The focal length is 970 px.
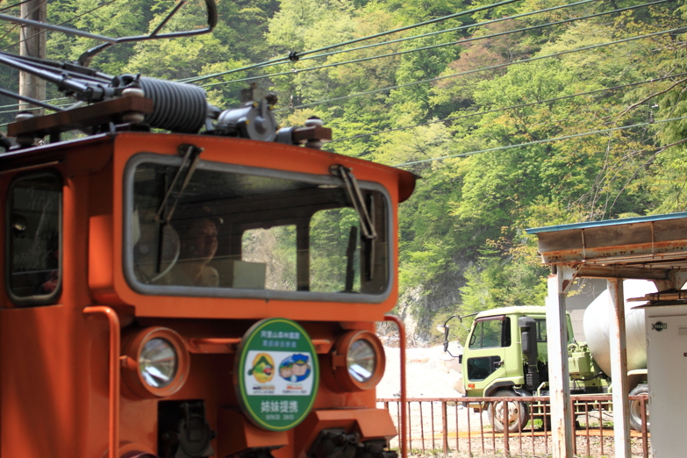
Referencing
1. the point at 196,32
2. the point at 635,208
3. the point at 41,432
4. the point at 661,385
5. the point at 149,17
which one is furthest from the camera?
the point at 149,17

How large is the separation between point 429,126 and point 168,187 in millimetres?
52861

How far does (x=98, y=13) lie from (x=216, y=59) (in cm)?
899

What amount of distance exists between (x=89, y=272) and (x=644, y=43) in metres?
44.8

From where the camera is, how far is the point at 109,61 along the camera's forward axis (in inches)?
2153

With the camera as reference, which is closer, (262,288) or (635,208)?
(262,288)

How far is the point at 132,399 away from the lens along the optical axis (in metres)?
4.26

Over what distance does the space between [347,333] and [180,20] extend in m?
61.7

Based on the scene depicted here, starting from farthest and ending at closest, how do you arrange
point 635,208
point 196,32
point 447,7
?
point 447,7
point 635,208
point 196,32

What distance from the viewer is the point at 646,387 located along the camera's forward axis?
66.6 feet

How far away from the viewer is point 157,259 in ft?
14.5

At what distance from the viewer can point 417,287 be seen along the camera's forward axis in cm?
5516

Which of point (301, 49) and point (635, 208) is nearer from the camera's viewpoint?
point (635, 208)

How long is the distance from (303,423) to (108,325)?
119 centimetres

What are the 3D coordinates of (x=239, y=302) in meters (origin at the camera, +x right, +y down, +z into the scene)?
(-0.50, 0.35, 4.65)

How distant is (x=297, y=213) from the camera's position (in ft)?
17.1

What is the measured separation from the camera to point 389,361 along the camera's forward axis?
4027 centimetres

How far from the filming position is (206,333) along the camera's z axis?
4637 mm

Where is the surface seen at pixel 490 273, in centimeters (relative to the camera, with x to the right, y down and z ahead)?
(772, 234, 5089)

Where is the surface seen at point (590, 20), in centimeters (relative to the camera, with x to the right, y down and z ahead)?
(1393, -1178, 5466)

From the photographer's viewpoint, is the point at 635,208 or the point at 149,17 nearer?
the point at 635,208

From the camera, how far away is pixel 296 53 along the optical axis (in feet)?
51.2

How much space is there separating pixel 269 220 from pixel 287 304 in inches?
19.0
